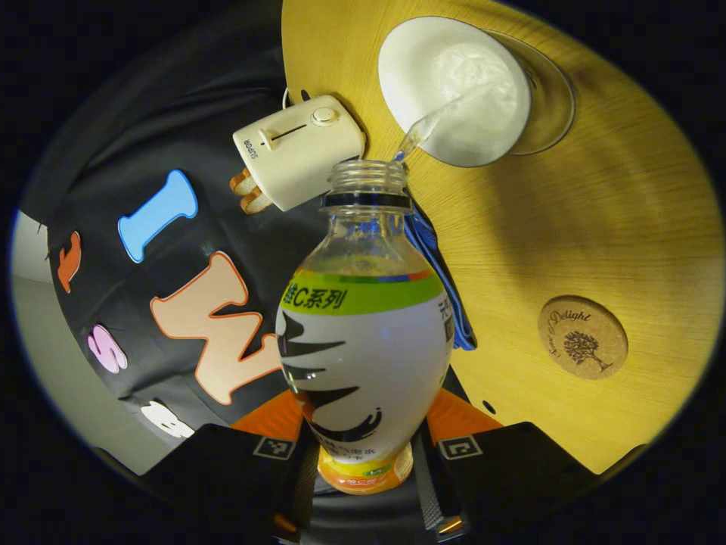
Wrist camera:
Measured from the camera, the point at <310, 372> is 6.8cm away.
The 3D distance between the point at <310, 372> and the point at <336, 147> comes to 33.7cm.
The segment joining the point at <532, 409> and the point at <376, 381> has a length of 44.8cm.
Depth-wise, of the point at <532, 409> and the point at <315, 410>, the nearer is the point at <315, 410>.
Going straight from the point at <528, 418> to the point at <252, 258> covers 77.5cm.
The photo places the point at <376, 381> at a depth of 6.5cm.
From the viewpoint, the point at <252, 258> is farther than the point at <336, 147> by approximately 29.1cm.
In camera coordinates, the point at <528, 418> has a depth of 30.9cm.
